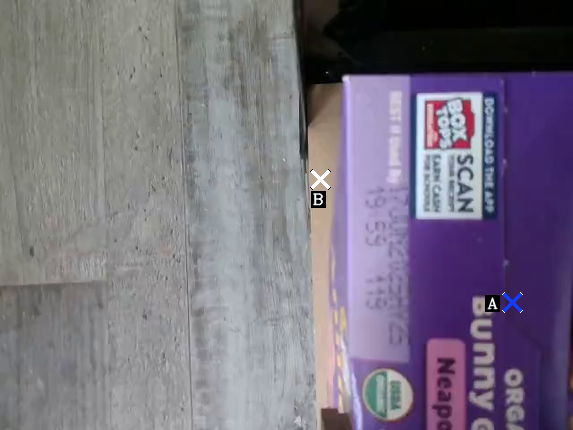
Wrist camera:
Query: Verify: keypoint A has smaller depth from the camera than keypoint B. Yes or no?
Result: yes
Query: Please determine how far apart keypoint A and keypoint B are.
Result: Around 8.4 inches, point to point.
